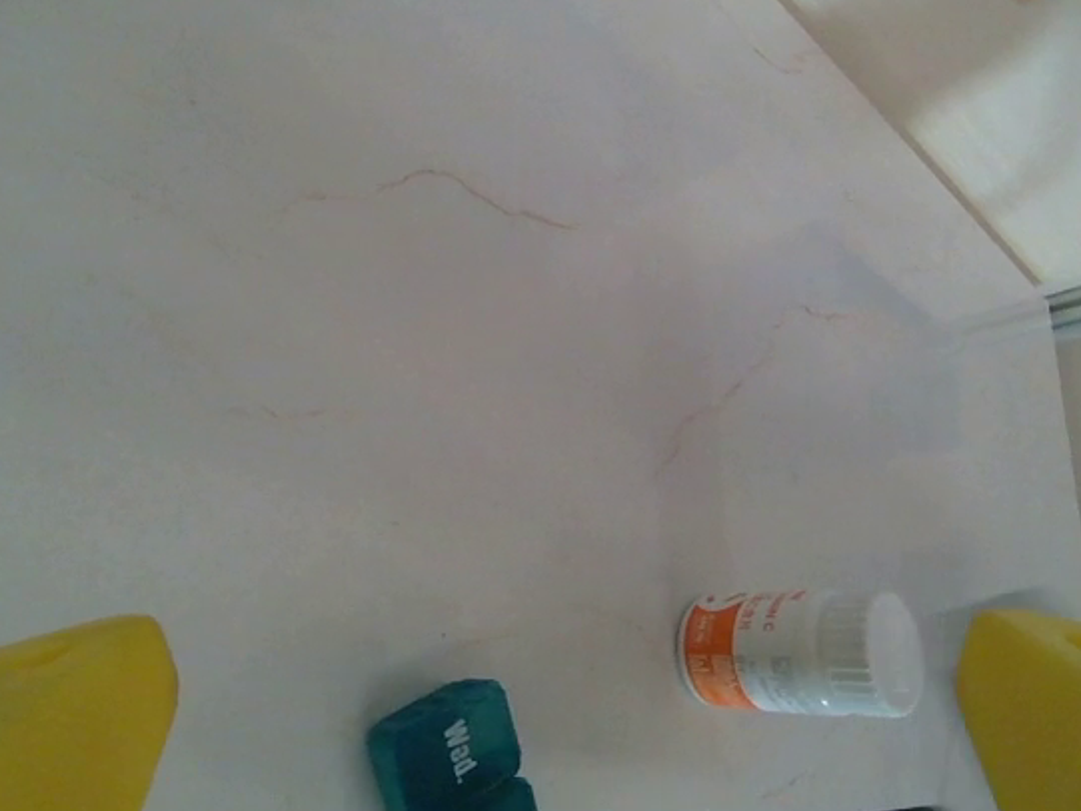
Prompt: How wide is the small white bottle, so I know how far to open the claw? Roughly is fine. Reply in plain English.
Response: About 4 cm, judging by the image.

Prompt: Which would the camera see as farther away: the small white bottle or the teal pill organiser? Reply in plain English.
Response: The small white bottle.

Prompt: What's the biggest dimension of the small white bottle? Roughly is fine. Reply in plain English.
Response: 9 cm or so.

